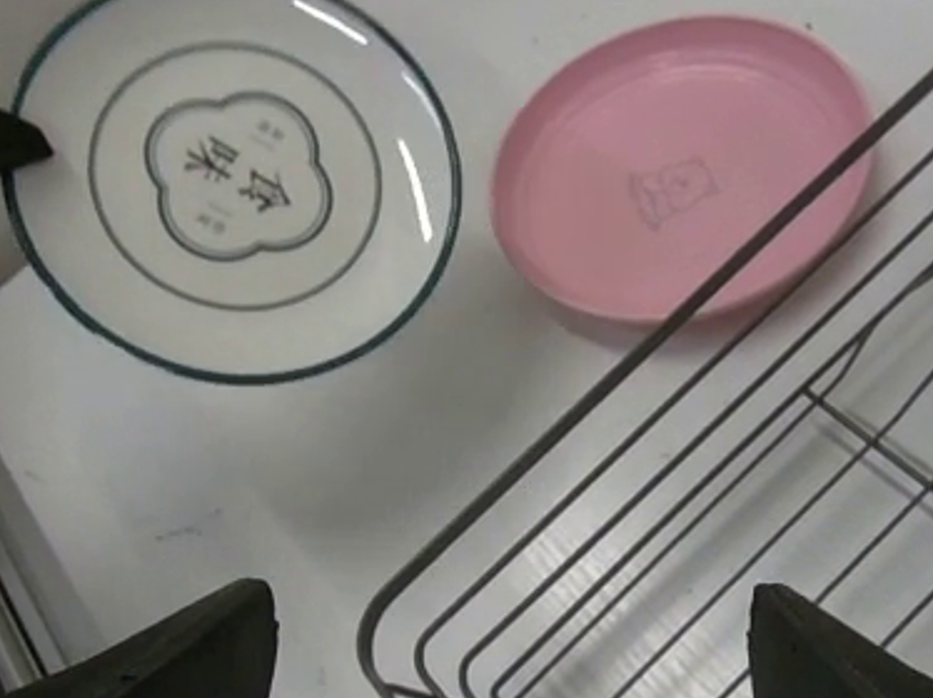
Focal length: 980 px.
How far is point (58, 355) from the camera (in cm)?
61.0
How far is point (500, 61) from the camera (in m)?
0.605
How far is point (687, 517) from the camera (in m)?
0.448
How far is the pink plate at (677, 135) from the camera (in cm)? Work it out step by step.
Actual size ≈ 19.2 cm
Edges: (525, 276), (788, 28)
Size in the image = sqrt((788 - 525)^2 + (276 - 28)^2) = 361 px
Depth = focal length * actual size / size in the image = 980 * 19.2 / 361 = 52.1 cm
